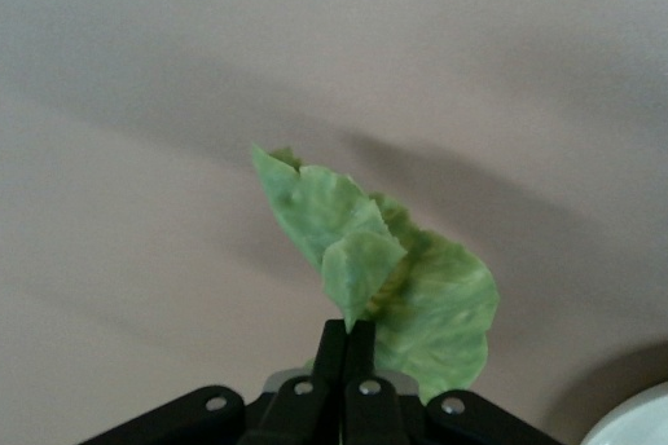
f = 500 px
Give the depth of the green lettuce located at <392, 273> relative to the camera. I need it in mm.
170 millimeters
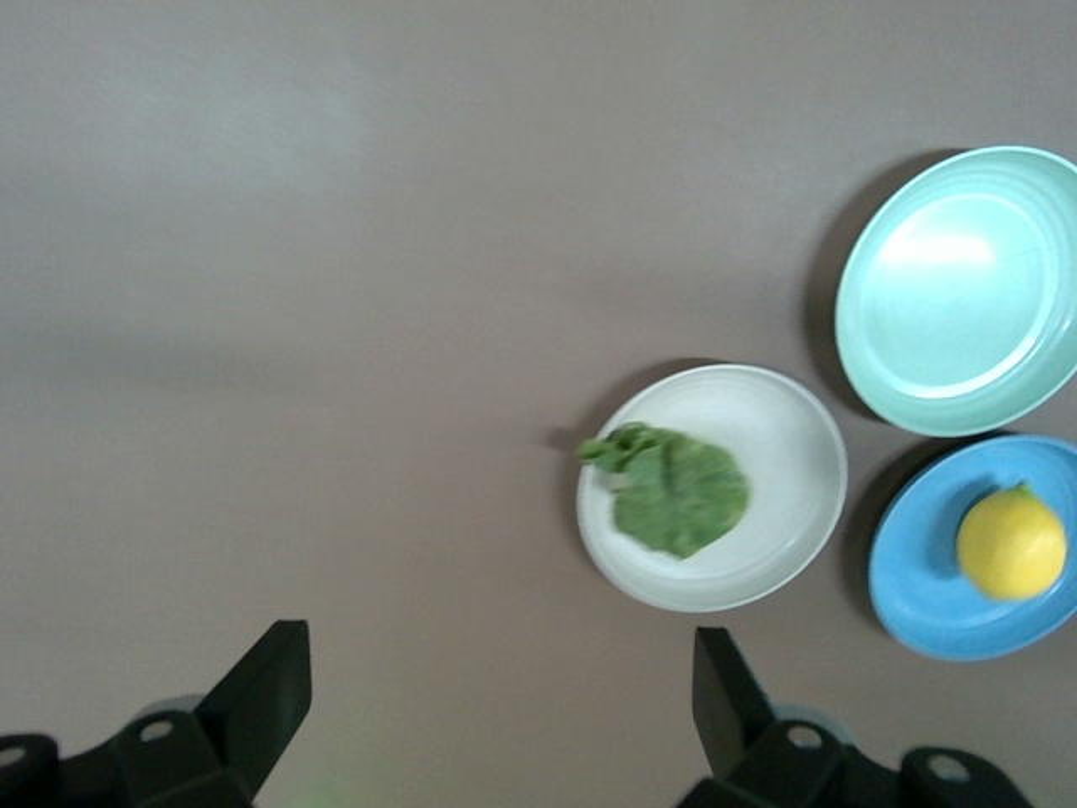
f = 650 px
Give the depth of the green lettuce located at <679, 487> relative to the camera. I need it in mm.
490 millimeters
